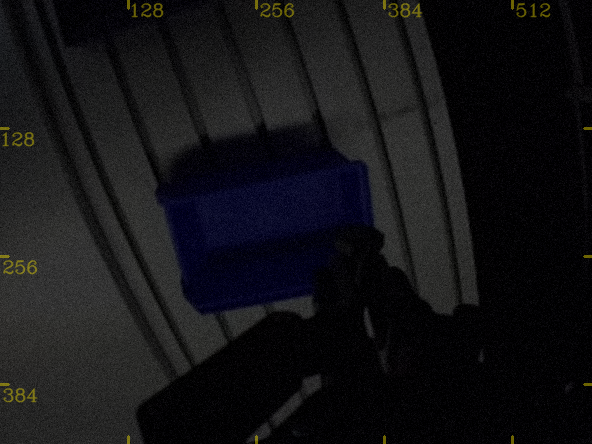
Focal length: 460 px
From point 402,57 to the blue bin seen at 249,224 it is 0.209 m.
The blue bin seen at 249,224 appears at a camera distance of 0.419 m.
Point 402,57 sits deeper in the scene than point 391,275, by 0.228 m.
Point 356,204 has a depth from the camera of 0.378 m.
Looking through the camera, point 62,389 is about 0.446 m away.
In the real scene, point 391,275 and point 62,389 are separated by 0.451 m, point to point.
